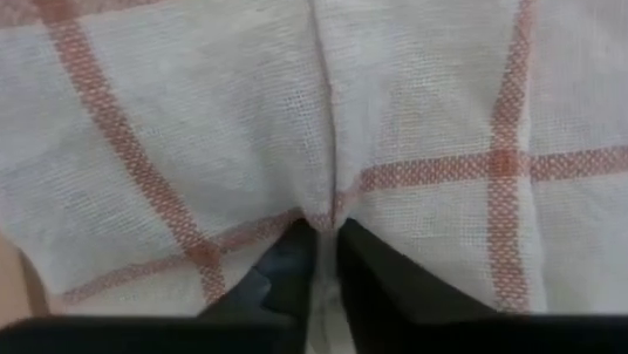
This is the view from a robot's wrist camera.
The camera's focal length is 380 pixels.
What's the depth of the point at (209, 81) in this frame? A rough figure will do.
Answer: 4 in.
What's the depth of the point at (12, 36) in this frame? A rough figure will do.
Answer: 3 in.
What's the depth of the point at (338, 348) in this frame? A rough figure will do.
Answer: 4 in.
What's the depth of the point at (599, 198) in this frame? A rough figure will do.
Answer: 5 in.
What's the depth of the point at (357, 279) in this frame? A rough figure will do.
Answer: 3 in.
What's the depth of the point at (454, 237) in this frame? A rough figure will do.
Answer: 4 in.
